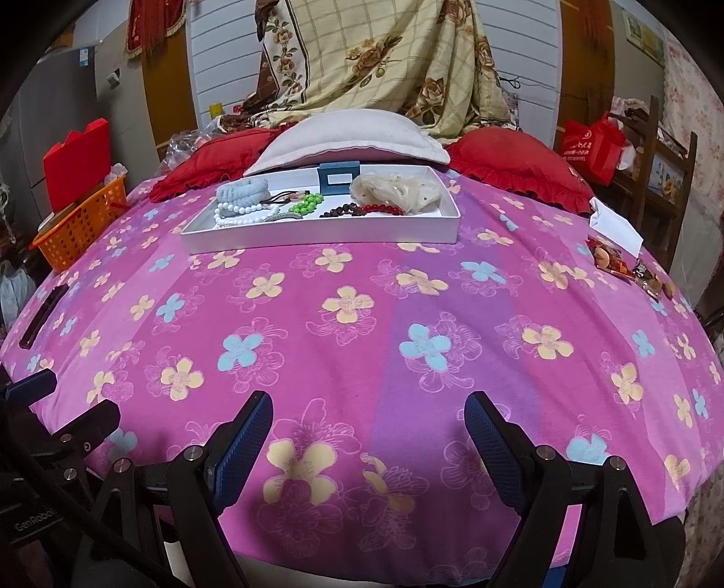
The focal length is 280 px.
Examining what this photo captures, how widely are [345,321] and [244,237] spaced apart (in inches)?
6.88

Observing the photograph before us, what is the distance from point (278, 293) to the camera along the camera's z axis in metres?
0.245

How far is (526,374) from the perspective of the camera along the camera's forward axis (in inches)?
6.84

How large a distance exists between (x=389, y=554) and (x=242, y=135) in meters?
0.820

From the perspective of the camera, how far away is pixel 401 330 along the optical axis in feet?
0.686

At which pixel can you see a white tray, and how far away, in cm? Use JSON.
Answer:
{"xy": [317, 235], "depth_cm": 29.1}

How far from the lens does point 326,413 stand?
0.165 metres

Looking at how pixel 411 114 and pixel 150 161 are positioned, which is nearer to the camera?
pixel 411 114

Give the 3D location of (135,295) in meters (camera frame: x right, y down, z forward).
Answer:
(-0.286, -0.033, 0.262)

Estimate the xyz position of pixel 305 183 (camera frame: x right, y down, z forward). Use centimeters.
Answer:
(-10.3, -24.0, 43.7)

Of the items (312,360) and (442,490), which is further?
(312,360)

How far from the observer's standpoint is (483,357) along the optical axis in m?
0.187

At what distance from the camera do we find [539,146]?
1.399 feet

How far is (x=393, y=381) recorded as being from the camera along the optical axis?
178 mm

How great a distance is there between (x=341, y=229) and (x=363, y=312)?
0.366 feet

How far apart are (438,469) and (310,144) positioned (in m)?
0.587

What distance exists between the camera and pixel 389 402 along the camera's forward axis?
0.168 m

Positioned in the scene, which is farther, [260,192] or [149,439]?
[260,192]
